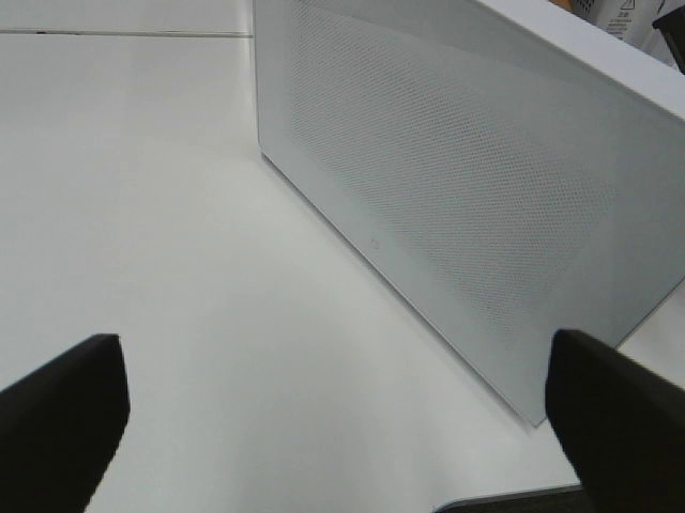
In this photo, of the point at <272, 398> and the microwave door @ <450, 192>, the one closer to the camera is the microwave door @ <450, 192>.
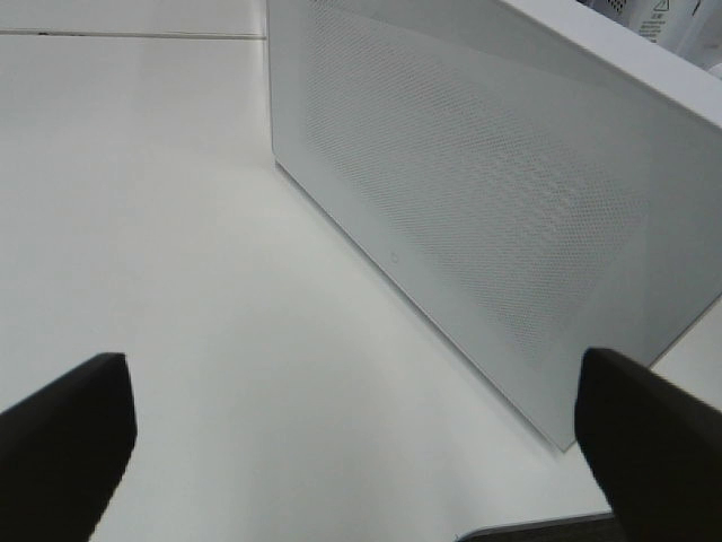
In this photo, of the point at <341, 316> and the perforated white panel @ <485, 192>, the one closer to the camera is the perforated white panel @ <485, 192>.
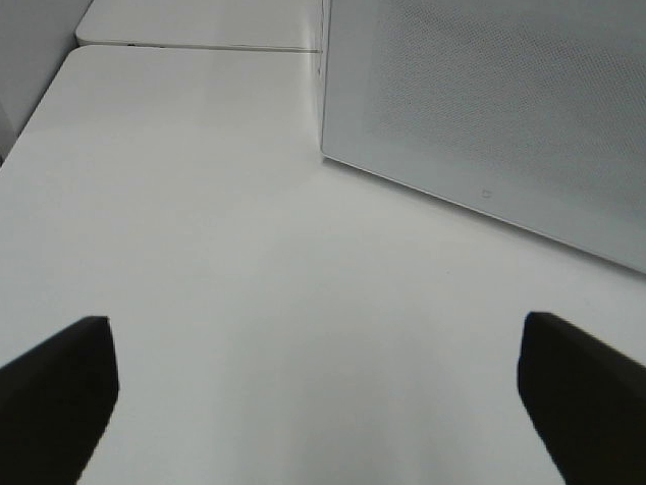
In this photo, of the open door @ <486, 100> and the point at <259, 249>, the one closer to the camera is the open door @ <486, 100>.
